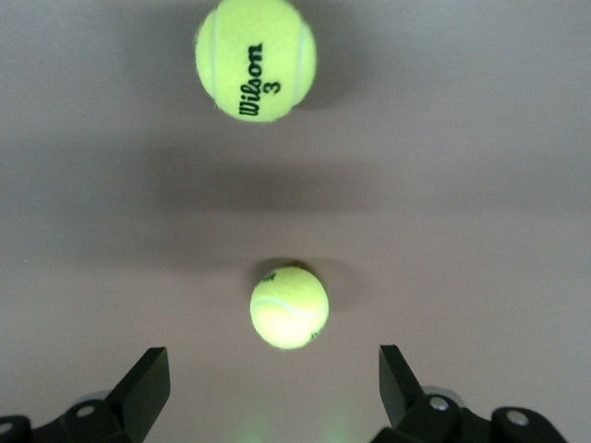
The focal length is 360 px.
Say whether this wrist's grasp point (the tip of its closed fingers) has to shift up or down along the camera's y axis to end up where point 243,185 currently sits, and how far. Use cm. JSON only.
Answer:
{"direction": "up", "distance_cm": 9.0}

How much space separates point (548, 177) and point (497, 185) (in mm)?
35

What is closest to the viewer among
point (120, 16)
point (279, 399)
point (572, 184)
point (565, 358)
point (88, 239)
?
point (120, 16)

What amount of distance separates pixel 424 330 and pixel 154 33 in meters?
0.345

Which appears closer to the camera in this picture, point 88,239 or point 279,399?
point 88,239

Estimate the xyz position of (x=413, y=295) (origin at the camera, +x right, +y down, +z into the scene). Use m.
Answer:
(0.108, 0.068, 0.334)

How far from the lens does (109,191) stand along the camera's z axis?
301 mm

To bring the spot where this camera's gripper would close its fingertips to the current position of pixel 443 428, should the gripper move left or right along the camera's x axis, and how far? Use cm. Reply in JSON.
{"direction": "right", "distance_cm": 4.9}

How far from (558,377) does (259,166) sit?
385 mm

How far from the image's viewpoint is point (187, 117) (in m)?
0.262

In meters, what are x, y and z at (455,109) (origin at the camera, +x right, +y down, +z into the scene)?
(0.108, -0.078, 0.242)

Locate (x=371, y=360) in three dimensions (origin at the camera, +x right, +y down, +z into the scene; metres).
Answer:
(0.081, 0.150, 0.388)

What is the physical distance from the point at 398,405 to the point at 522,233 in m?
0.231

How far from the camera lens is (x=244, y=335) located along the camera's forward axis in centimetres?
38.4

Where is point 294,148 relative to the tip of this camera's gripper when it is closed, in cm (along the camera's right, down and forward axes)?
(0.8, -11.6, 10.4)

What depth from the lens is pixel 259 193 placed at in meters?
0.290

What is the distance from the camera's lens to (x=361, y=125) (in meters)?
0.254

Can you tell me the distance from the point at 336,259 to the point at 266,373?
0.186m

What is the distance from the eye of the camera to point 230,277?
13.43 inches

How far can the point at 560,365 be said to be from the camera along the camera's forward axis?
0.367 metres

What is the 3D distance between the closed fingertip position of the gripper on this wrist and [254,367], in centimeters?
27.4

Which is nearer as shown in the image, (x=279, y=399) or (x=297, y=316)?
(x=297, y=316)

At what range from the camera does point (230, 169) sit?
11.08 inches

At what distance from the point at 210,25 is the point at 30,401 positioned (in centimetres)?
57.2

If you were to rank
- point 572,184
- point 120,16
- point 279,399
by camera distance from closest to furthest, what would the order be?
point 120,16 < point 572,184 < point 279,399

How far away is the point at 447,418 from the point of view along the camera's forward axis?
0.097 m

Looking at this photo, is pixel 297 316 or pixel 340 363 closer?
pixel 297 316
